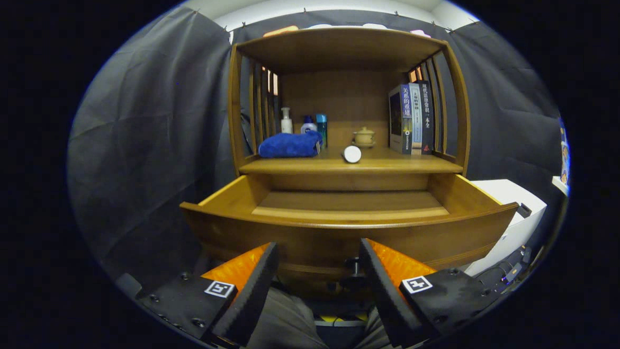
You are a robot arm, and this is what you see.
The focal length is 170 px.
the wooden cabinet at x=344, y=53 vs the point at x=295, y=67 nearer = wooden cabinet at x=344, y=53
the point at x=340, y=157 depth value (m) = 0.46
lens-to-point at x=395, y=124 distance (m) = 0.51
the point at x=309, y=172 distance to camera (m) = 0.37
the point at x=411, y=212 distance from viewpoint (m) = 0.36
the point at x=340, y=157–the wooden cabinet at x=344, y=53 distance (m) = 0.39
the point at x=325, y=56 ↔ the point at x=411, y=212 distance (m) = 0.60
